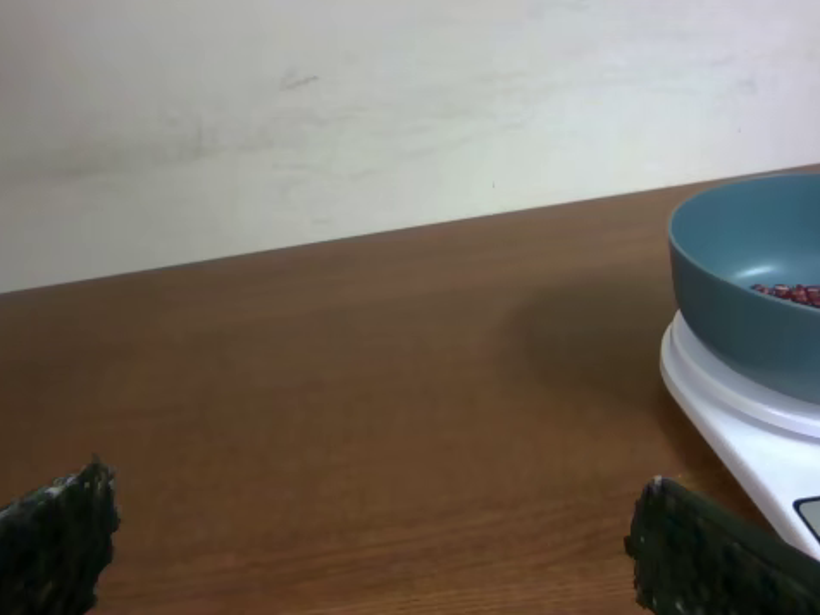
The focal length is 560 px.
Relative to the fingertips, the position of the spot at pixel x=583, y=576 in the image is lower.
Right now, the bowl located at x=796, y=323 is 9 in from the gripper tips.
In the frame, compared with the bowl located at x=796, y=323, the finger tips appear lower.
